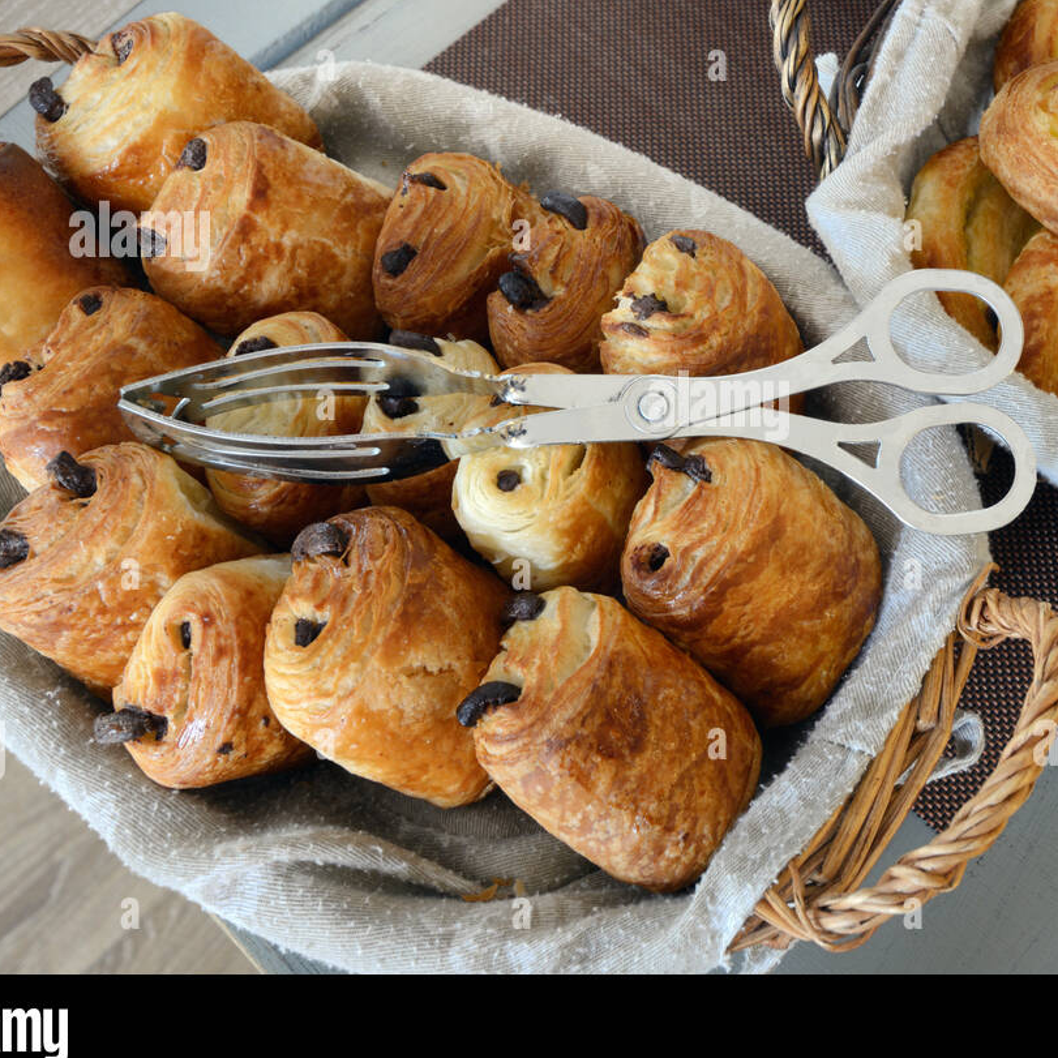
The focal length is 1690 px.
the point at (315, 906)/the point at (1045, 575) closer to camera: The point at (315, 906).
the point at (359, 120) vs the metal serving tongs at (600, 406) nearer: The metal serving tongs at (600, 406).
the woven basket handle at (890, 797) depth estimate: 40.3 centimeters.
